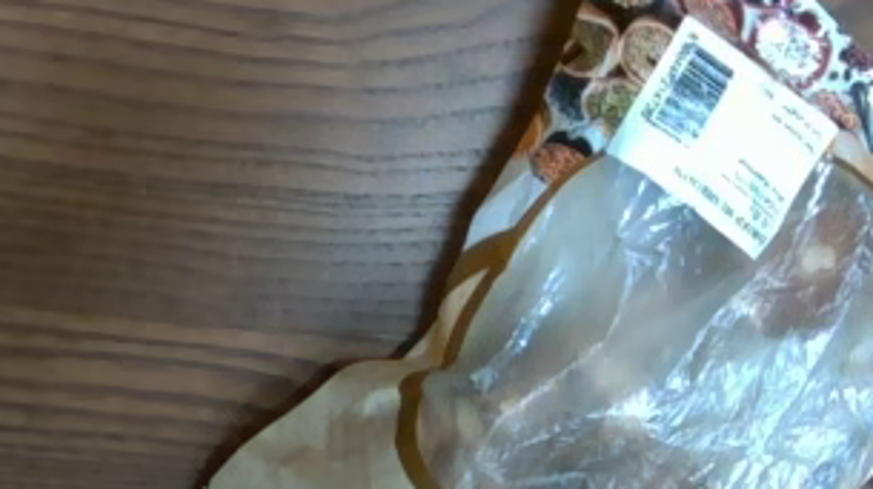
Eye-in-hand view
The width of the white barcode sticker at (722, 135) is 4.6 cm.
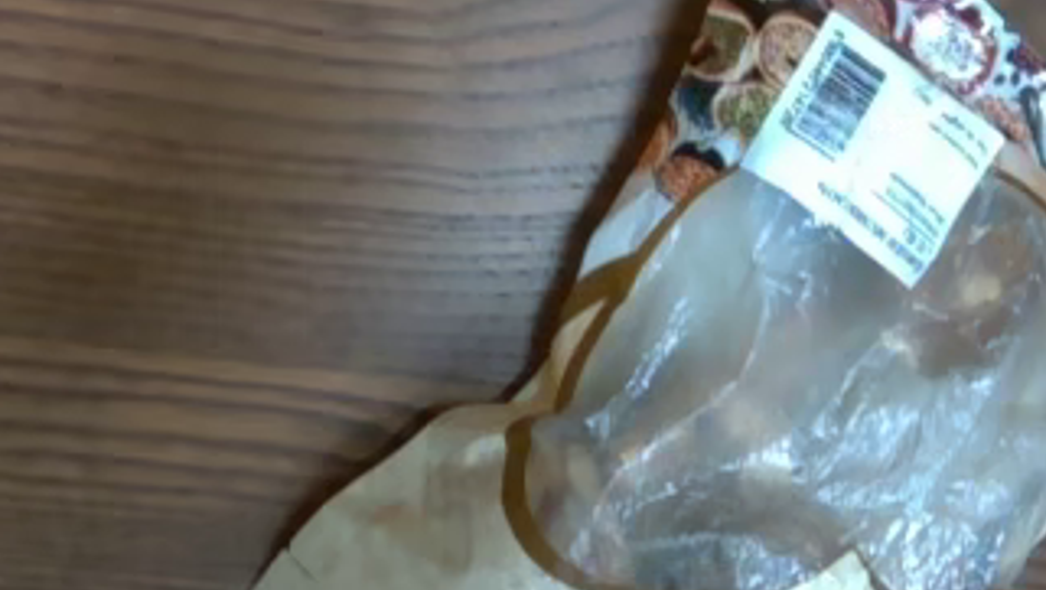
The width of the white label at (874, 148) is 4.4 cm.
